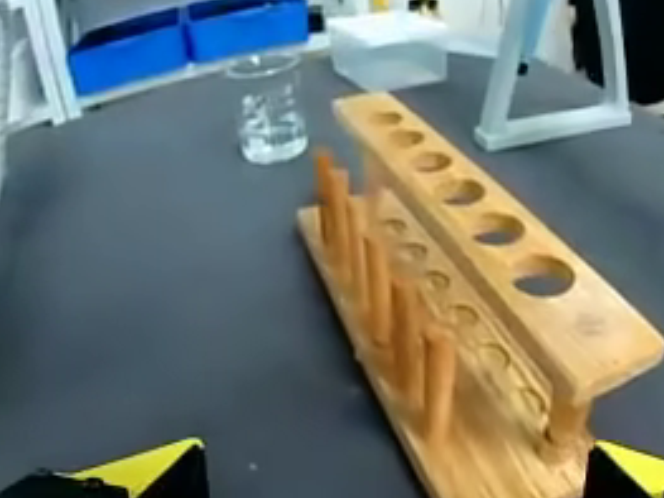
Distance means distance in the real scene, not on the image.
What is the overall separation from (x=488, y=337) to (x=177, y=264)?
0.686ft

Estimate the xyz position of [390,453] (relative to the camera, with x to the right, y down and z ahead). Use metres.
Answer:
(0.023, 0.085, 0.210)

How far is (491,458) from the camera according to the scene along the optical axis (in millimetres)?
184

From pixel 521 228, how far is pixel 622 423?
10.2cm

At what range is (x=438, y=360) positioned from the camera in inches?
6.56

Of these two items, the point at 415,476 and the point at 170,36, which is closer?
the point at 415,476

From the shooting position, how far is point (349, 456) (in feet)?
0.695

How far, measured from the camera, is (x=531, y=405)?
0.203 meters

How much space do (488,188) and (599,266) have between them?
0.128m

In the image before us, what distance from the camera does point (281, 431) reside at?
0.748 ft

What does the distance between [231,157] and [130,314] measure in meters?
0.207

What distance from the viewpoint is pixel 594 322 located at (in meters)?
0.140

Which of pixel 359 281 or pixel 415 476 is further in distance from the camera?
pixel 359 281

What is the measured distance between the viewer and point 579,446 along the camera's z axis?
0.182m

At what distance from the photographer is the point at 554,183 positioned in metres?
0.372

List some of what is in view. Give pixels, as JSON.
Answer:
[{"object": "rack", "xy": [465, 307]}, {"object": "beaker", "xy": [268, 120]}]

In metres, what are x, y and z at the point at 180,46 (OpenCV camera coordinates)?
(-0.521, -0.671, 1.652)

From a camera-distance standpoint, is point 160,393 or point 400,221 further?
point 400,221
